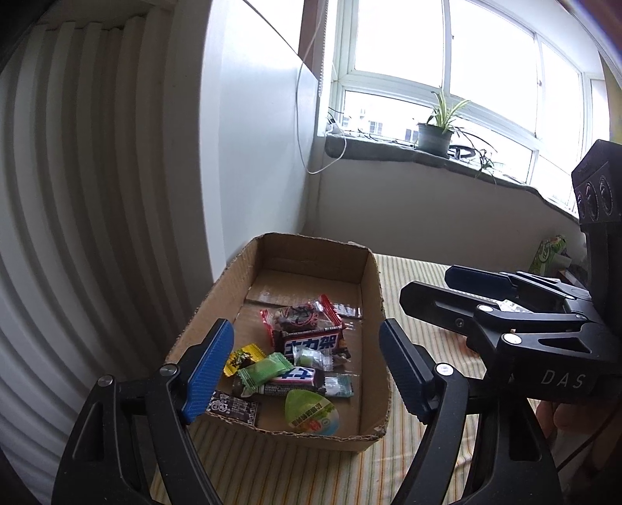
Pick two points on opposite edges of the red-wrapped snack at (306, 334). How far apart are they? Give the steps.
True size ≈ 7.8 cm
Edges: (271, 343), (344, 325)
Size in pixels = √((344 - 271)² + (343 - 325)²) = 75 px
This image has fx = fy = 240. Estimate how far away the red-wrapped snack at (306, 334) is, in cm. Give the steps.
Distance from the camera = focal length × true size / size in pixels = 240 × 7.8 / 75 = 25.0 cm
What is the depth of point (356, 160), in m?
0.737
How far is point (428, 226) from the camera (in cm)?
78.7
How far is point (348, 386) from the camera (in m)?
0.199
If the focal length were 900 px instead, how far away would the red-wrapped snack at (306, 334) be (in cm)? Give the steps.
Distance from the camera = focal length × true size / size in pixels = 900 × 7.8 / 75 = 93.6 cm
